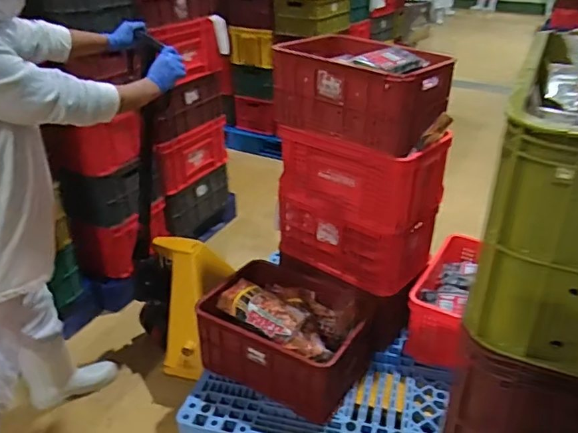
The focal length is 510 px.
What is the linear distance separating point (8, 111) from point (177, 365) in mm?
983

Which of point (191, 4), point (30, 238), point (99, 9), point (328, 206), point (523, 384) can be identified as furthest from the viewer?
point (191, 4)

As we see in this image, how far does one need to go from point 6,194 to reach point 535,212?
44.77 inches

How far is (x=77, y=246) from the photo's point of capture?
6.753 ft

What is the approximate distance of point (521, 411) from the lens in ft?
1.75

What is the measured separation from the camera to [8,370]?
1.30 m

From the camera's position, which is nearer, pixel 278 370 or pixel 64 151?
pixel 278 370

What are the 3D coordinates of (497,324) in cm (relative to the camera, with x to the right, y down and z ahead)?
(20.8, 10.8, 49.8)

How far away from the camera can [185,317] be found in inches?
70.35

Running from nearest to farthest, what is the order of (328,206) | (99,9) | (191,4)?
(328,206) → (99,9) → (191,4)

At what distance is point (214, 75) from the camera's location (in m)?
2.42

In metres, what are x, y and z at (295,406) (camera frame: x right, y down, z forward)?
(0.021, 0.580, 1.562)

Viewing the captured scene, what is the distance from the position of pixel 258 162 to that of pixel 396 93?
1.48 meters

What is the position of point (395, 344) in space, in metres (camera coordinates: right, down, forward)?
(0.373, 0.448, 1.771)

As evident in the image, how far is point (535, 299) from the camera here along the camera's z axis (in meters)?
0.46

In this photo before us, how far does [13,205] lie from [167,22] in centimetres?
131.1

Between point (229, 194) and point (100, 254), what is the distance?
0.87 meters

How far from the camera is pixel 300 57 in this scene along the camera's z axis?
156.4 centimetres

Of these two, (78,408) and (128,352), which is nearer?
(78,408)

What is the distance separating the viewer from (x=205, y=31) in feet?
7.59

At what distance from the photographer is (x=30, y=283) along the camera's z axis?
1.29 meters

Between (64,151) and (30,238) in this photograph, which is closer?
(30,238)

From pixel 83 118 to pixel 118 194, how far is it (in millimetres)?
909
